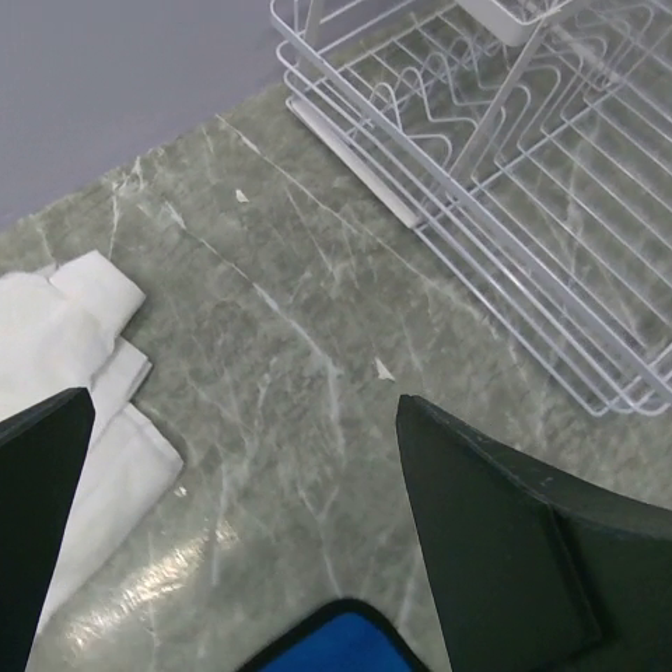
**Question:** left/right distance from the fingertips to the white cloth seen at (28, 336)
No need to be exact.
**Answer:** Left by 165 millimeters.

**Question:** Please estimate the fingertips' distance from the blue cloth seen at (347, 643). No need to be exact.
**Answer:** 278 millimeters.

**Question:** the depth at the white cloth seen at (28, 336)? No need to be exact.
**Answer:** 391 millimeters.

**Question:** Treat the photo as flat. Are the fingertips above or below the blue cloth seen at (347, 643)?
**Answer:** Above.

